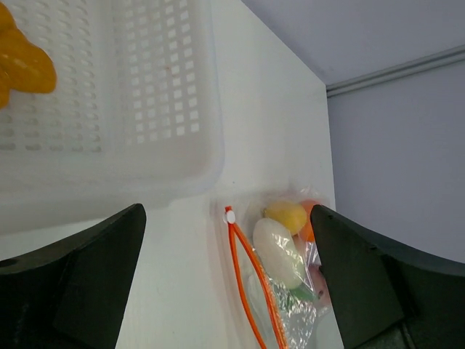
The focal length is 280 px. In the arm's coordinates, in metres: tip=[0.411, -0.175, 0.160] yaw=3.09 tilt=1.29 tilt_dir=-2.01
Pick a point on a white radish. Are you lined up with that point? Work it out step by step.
White radish: at (278, 254)
Where the gripper would land, going straight down: (89, 223)
Offset right in the picture ≈ 0.247 m
Offset up in the picture ≈ -0.028 m
Picture right, in the arm's axes = (cos(yaw), sin(yaw)) = (cos(3.09), sin(3.09)) = (-0.999, 0.052)
Picture up, in the arm's axes = (-sin(yaw), cos(yaw)) = (-0.052, -0.999)
Move = offset right × picture right + offset up × picture up = 0.247 × (-0.999, 0.052) + (-0.028) × (-0.052, -0.999) = (-0.245, 0.041) m
Goal = tip + move = (0.411, -0.175) + (-0.245, 0.041) = (0.166, -0.134) m
Length of the move = √((-0.245)² + 0.041²) = 0.248 m
Lined up (within 0.02 m)? 0.248 ≥ 0.02, so no
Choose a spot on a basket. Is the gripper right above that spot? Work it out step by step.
Basket: at (126, 132)
Where the gripper would land, going straight down: (89, 223)
Offset right in the picture ≈ 0.019 m
Offset up in the picture ≈ 0.085 m
Picture right, in the arm's axes = (cos(yaw), sin(yaw)) = (cos(3.09), sin(3.09)) = (-0.999, 0.052)
Picture up, in the arm's axes = (-sin(yaw), cos(yaw)) = (-0.052, -0.999)
Move = offset right × picture right + offset up × picture up = 0.019 × (-0.999, 0.052) + 0.085 × (-0.052, -0.999) = (-0.023, -0.084) m
Goal = tip + move = (0.411, -0.175) + (-0.023, -0.084) = (0.388, -0.259) m
Length of the move = √((-0.023)² + (-0.084)²) = 0.087 m
Lined up (within 0.02 m)? 0.087 ≥ 0.02, so no
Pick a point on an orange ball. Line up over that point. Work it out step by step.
Orange ball: at (306, 234)
Where the gripper would land, going straight down: (89, 223)
Offset right in the picture ≈ 0.335 m
Offset up in the picture ≈ 0.001 m
Picture right, in the arm's axes = (cos(yaw), sin(yaw)) = (cos(3.09), sin(3.09)) = (-0.999, 0.052)
Picture up, in the arm's axes = (-sin(yaw), cos(yaw)) = (-0.052, -0.999)
Move = offset right × picture right + offset up × picture up = 0.335 × (-0.999, 0.052) + 0.001 × (-0.052, -0.999) = (-0.335, 0.016) m
Goal = tip + move = (0.411, -0.175) + (-0.335, 0.016) = (0.076, -0.159) m
Length of the move = √((-0.335)² + 0.016²) = 0.335 m
Lined up before the move (within 0.02 m)? 0.335 ≥ 0.02, so no
